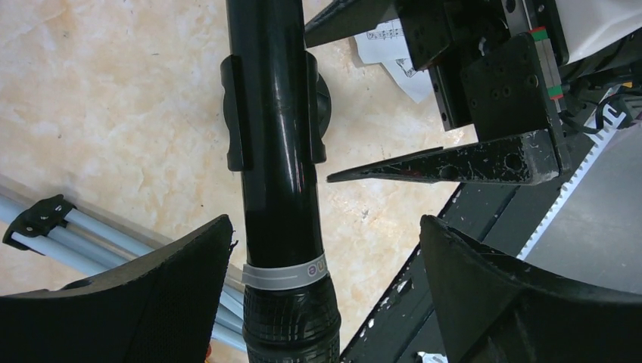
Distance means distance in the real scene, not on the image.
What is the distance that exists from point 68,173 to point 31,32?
139 millimetres

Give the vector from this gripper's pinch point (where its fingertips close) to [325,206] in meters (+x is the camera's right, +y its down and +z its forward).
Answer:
(-0.001, 0.010, 0.229)

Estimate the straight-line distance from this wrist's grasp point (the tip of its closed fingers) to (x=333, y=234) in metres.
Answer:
0.240

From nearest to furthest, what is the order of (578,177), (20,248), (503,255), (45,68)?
(503,255) < (20,248) < (45,68) < (578,177)

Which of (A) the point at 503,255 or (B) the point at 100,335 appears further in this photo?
(A) the point at 503,255

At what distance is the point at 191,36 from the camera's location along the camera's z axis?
333 mm

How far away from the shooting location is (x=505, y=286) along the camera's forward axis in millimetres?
77

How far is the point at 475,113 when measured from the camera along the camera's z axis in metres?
0.171

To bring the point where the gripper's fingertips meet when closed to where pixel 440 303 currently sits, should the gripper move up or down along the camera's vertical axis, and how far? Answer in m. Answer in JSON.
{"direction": "down", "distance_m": 0.026}

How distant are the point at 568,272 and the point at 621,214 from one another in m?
0.102

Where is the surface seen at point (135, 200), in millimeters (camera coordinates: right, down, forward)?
(-207, 20, 351)

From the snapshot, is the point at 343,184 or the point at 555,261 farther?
the point at 555,261

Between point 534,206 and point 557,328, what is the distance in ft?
1.337

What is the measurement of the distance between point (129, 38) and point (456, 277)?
370 millimetres

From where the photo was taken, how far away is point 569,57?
13.9 centimetres

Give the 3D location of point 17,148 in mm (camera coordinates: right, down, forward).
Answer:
(-314, -34, 329)

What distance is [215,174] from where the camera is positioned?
35.7 cm

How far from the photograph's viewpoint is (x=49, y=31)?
1.037 feet

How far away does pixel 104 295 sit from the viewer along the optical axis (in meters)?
0.064

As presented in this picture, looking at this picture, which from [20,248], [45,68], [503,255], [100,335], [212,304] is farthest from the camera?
[45,68]

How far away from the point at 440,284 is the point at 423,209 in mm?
283

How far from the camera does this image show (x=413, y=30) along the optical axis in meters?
0.207

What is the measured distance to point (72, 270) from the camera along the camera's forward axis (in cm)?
35.4

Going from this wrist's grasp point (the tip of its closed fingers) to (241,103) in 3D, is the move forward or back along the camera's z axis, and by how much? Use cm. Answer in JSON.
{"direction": "back", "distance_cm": 1.9}

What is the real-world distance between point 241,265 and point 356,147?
0.191m

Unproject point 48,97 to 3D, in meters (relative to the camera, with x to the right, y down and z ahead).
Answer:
(-0.279, -0.084, 0.325)

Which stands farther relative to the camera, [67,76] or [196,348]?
[67,76]
